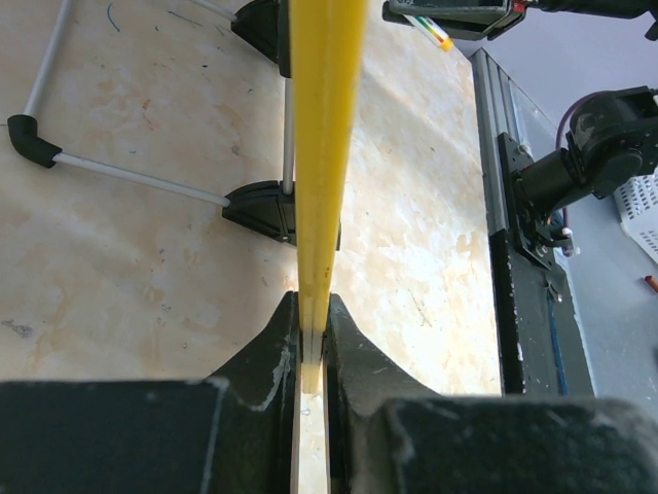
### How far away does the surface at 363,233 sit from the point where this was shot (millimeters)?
318 mm

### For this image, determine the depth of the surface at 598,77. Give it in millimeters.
739 mm

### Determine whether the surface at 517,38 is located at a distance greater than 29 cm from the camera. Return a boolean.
true

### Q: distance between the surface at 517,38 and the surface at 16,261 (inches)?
30.1 in

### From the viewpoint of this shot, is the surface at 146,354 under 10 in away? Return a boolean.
true

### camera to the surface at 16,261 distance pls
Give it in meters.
0.168 m

